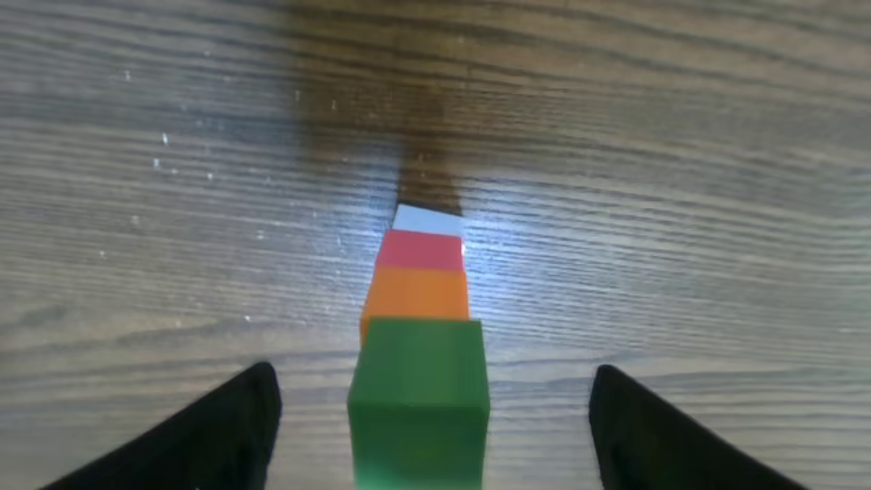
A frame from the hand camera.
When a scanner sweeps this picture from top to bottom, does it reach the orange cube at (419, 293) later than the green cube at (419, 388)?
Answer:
No.
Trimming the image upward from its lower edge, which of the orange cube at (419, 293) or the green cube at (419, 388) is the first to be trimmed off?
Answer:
The green cube.
